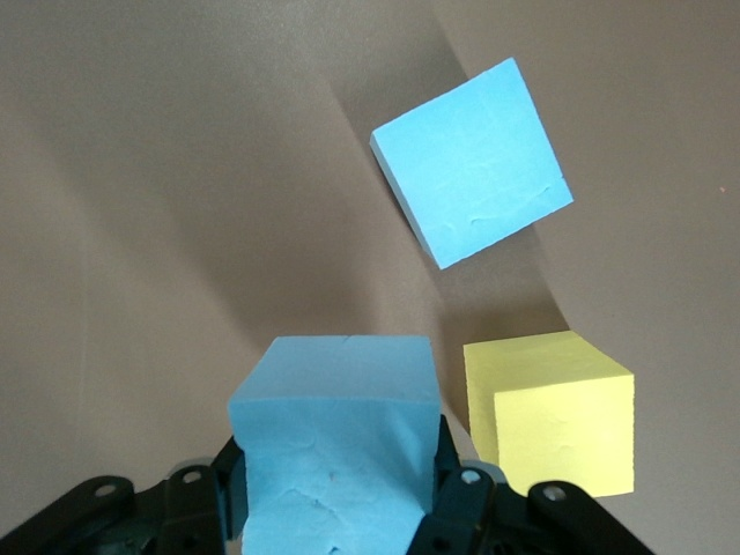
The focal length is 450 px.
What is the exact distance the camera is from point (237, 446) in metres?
0.132

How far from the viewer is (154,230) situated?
23.4 cm

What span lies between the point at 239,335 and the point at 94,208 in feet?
0.327

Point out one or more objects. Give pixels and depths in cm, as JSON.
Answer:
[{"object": "blue cube", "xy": [335, 445], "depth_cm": 12.8}]

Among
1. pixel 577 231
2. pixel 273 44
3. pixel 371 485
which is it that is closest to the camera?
pixel 371 485

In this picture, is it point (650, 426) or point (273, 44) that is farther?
point (650, 426)

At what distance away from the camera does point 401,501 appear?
5.12 inches

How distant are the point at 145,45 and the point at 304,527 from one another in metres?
0.223

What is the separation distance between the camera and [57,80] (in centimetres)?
21.7

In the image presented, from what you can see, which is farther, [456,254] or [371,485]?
[456,254]

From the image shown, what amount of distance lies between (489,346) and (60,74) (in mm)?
257

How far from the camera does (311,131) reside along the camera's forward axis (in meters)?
0.225

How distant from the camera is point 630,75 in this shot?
223mm

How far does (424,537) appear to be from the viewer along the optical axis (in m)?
0.086

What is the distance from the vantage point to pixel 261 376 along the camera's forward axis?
5.45 inches

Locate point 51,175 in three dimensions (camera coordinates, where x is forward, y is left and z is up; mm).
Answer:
(226, 164, 55)

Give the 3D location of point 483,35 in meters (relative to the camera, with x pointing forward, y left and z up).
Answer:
(0.217, -0.054, 0.121)
